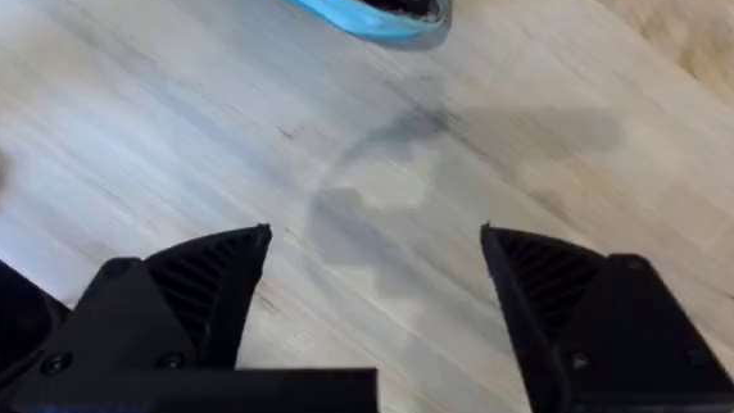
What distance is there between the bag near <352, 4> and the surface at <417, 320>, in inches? 9.7 inches
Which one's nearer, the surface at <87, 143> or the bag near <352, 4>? The bag near <352, 4>
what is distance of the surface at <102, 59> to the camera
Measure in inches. 14.4 inches
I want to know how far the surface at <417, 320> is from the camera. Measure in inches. 15.1 inches
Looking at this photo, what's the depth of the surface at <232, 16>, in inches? 13.8 inches
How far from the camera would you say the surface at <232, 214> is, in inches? 15.0 inches
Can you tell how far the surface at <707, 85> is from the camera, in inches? 13.0 inches
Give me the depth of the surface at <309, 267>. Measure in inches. 15.1 inches
